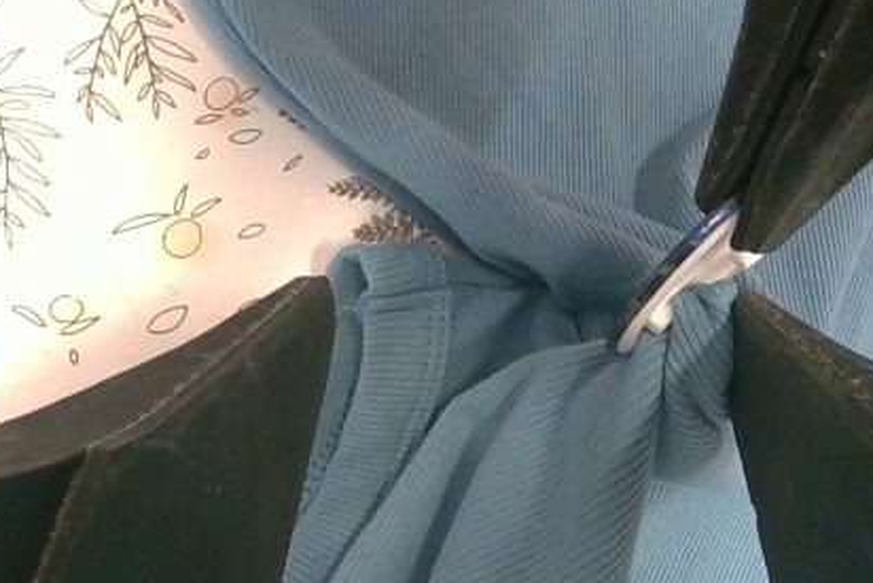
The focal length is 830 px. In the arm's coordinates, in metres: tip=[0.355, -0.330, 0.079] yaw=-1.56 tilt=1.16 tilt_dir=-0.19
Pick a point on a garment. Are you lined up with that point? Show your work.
Garment: pixel (526, 526)
Where the gripper would land if lowered vertically: (452, 319)
Error right in the picture ≈ 0.003 m
Error up in the picture ≈ -0.039 m
Picture right, in the arm's axes = (cos(yaw), sin(yaw)) = (cos(-1.56), sin(-1.56)) = (0.011, -1.000)
Picture up, in the arm's axes = (-sin(yaw), cos(yaw)) = (1.000, 0.011)
Move = error right × picture right + error up × picture up = 0.003 × (0.011, -1.000) + (-0.039) × (1.000, 0.011) = (-0.039, -0.003) m
Goal = tip + move = (0.355, -0.330) + (-0.039, -0.003) = (0.316, -0.333) m
Distance to move = √((-0.039)² + (-0.003)²) = 0.039 m
Lined up (within 0.02 m)? 0.039 ≥ 0.02, so no
